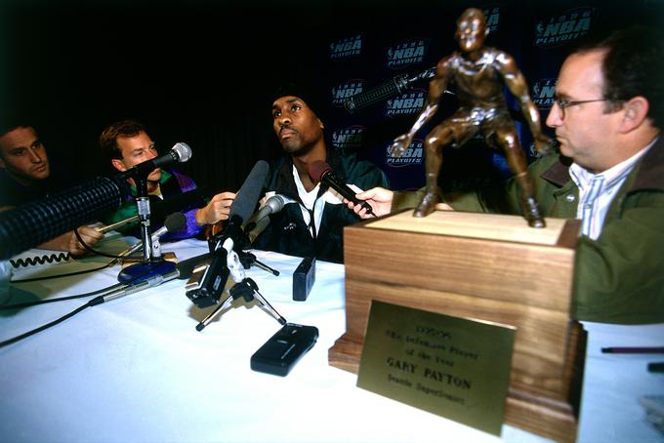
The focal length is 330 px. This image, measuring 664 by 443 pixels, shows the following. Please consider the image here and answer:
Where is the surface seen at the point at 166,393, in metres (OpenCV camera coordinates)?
(-0.27, 0.28, 0.54)

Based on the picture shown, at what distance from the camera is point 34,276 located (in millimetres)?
1131

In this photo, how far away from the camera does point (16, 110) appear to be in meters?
2.24

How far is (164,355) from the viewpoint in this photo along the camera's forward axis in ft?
2.13

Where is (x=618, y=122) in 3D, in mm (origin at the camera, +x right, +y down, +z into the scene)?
(791, -273, 912)

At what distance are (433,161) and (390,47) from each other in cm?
180

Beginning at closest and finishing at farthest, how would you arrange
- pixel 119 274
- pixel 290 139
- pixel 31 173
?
1. pixel 119 274
2. pixel 290 139
3. pixel 31 173

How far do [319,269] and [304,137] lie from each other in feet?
2.68

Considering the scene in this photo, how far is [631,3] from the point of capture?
1.52m

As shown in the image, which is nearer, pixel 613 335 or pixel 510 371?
pixel 510 371

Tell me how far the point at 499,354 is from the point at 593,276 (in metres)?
0.39

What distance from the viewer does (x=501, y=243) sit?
454 mm

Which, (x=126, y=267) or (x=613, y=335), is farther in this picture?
(x=126, y=267)

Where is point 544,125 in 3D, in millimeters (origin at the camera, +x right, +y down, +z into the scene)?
(1154, -523, 1797)

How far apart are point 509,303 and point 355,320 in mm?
257

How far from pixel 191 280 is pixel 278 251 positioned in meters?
1.07

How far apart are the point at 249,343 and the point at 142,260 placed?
2.46ft

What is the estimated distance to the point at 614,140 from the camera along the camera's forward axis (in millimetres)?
932

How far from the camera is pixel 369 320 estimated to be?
0.56m

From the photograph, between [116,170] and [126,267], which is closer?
[126,267]

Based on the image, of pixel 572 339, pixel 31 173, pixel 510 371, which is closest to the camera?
pixel 510 371

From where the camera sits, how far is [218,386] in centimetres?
56

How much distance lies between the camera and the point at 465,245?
18.8 inches
